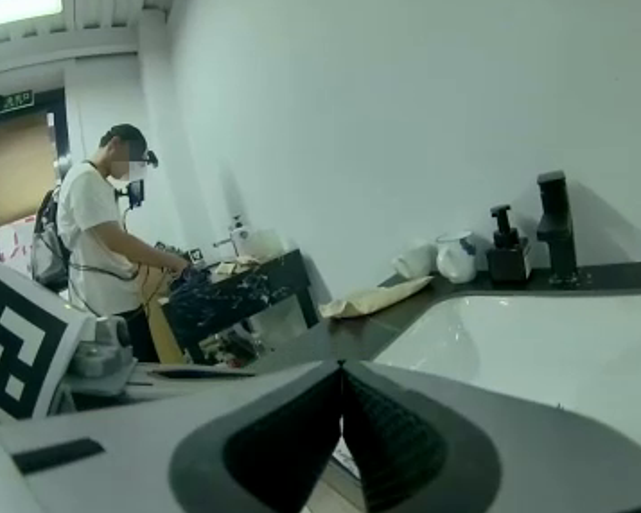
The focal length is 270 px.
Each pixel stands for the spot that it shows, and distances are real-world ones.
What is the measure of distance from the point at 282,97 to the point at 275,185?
0.328 metres

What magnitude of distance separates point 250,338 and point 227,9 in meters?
1.619

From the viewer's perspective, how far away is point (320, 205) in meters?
0.850

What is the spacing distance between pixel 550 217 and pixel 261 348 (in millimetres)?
1392

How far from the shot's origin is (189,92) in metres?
1.455

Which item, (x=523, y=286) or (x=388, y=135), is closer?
(x=523, y=286)

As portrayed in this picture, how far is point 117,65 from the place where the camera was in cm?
159.0

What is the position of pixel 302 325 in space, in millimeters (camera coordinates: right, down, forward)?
(-78, 297, 1155)

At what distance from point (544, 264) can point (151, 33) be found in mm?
2649

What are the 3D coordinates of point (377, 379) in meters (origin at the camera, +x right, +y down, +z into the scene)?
(0.020, 0.045, 0.094)

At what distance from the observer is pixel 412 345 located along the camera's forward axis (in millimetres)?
399

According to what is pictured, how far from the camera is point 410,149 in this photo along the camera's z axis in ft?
1.798

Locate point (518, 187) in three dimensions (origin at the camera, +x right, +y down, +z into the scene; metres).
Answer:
(0.357, -0.120, 0.407)

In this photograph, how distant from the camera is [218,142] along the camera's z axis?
1315 millimetres

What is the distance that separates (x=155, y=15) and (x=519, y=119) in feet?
8.405

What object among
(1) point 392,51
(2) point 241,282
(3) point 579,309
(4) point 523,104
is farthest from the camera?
(2) point 241,282

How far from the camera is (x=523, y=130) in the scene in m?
0.361

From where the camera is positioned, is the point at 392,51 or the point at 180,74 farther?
the point at 180,74

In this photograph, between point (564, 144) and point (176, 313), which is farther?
point (176, 313)

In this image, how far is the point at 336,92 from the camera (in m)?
0.643

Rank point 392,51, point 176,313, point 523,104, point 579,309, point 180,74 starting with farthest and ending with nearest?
point 180,74
point 176,313
point 392,51
point 523,104
point 579,309

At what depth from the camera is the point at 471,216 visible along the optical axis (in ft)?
1.634

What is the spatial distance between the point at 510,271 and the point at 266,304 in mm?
743
